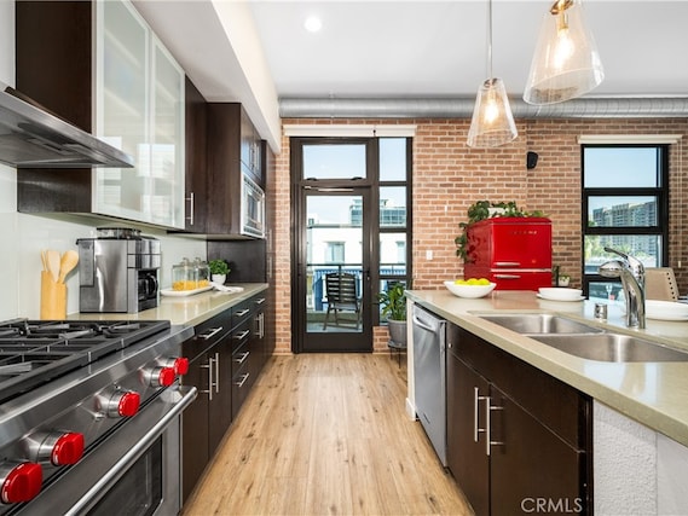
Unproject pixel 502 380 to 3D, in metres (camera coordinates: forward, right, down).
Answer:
(1.35, 0.55, 0.42)

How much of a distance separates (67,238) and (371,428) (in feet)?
7.02

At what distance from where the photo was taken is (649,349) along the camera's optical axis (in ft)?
4.14

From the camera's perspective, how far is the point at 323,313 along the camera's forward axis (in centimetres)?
479

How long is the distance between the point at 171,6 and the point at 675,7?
3.62 metres

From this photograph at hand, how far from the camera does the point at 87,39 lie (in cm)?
148

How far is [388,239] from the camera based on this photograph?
4816 millimetres

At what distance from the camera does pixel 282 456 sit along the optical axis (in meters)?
2.23

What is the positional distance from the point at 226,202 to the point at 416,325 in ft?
5.81

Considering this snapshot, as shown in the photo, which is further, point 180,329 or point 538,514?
point 180,329

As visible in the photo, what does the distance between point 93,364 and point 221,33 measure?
71.9 inches

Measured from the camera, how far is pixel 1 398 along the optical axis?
2.31ft

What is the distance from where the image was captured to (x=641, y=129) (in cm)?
500

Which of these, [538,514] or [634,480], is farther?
[538,514]

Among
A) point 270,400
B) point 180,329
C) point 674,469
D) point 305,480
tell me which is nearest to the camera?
point 674,469

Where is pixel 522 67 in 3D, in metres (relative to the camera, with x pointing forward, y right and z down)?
(3.87, 1.78, -1.90)

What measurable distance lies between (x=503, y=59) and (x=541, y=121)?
1524mm

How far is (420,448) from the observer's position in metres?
2.33

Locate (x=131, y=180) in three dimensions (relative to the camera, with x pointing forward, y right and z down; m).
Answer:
(1.78, -1.02, -0.37)

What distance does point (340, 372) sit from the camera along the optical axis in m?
3.88

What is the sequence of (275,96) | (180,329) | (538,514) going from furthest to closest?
(275,96)
(180,329)
(538,514)

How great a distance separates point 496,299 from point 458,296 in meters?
0.24

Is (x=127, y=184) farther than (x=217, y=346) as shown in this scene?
No
